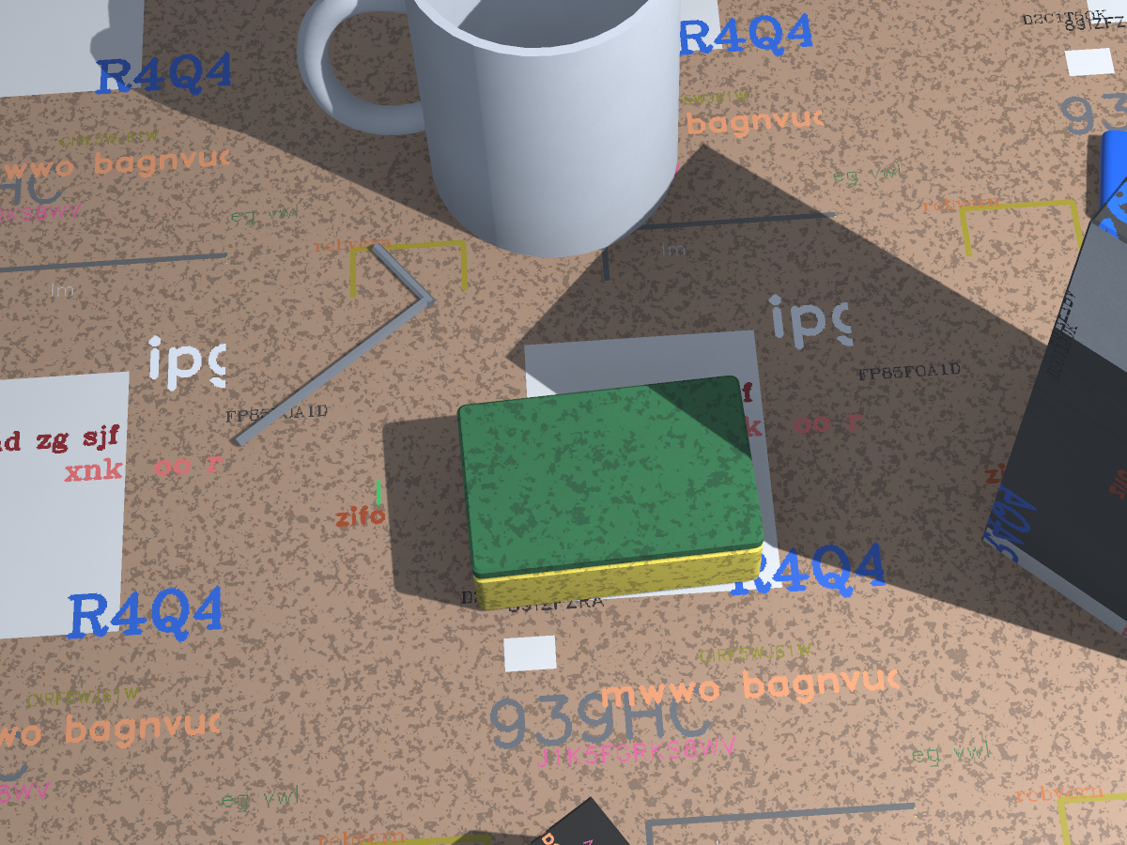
<question>I want to know how far the hex key at (355, 353) is from the camera.</question>
<answer>701 mm</answer>
<question>please estimate depth for the sponge at (609, 492)</question>
<answer>644 mm</answer>
<question>How far from the camera would you say the spot at (647, 194) is?</question>
<answer>711 mm</answer>
<question>Guess how far the spot at (668, 476) is from the lens.</question>
<answer>646 mm</answer>
<question>Please tell me the depth of the spot at (1001, 490) as seen from the camera.</question>
<answer>633 mm</answer>
<question>Tell me the distance between the camera and the mug at (528, 112).</question>
<answer>645 mm</answer>
<question>Based on this photo, what's the distance between the mug at (528, 112) and the sponge at (609, 492)?</question>
<answer>116 mm</answer>
